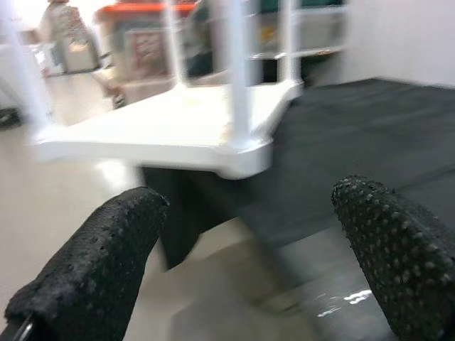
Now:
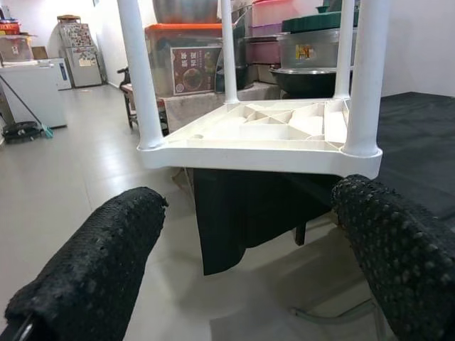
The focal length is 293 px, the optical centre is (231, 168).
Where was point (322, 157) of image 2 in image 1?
[199, 152]
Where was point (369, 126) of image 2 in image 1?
[238, 118]
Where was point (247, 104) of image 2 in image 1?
[190, 91]
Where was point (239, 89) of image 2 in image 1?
[203, 73]
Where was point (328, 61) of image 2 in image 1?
hidden
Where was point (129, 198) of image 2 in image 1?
on the gripper
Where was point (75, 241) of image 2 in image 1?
on the gripper
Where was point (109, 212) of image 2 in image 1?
on the gripper
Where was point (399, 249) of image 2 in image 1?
on the gripper
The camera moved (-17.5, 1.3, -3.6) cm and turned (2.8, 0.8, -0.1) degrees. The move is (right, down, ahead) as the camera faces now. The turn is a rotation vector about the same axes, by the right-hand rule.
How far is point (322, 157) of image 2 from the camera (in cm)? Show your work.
Match in image 1: (199, 152)
Lens distortion: small
Without the rotation = (199, 152) rotated by (-2.8, -0.8, 0.1) degrees = (195, 166)
Parallax in x = 195 - 322 = -127 px
Pixels from centre = 195 - 231 = -36 px
Depth = (focal length × move right - pixels from centre × move ahead) / parallax = (293 × (-17.5) - (-36) × (-3.6)) / (-127) = (-5127.5 - 129.6) / (-127) = -5257.1 / (-127) = 41.4 cm
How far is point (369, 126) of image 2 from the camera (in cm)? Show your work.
Match in image 1: (238, 118)
Lens distortion: small
Without the rotation = (238, 118) rotated by (-2.8, -0.8, 0.1) degrees = (234, 133)
Parallax in x = 234 - 369 = -135 px
Pixels from centre = 234 - 231 = 3 px
Depth = (focal length × move right - pixels from centre × move ahead) / parallax = (293 × (-17.5) - 3 × (-3.6)) / (-135) = (-5127.5 - (-10.8)) / (-135) = -5116.7 / (-135) = 37.9 cm
